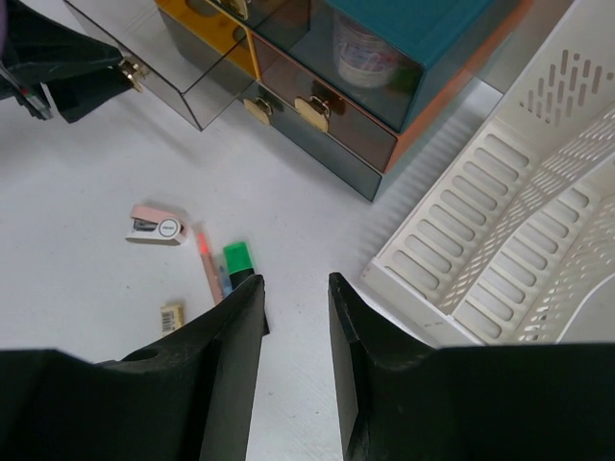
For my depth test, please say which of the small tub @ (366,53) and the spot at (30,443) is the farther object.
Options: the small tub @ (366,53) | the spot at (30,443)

the small tub @ (366,53)

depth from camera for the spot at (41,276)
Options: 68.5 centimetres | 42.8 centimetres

42.8 centimetres

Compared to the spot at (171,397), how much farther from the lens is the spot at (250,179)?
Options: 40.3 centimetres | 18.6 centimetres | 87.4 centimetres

40.3 centimetres

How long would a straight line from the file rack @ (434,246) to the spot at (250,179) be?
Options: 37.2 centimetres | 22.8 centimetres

22.8 centimetres

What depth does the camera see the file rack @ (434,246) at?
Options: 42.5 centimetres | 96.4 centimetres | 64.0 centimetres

42.5 centimetres

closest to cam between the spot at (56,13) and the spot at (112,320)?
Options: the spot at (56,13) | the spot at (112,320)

the spot at (112,320)

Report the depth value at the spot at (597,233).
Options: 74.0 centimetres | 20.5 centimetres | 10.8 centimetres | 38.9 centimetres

38.9 centimetres

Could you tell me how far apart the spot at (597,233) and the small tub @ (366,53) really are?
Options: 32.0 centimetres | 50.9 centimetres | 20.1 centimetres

32.0 centimetres

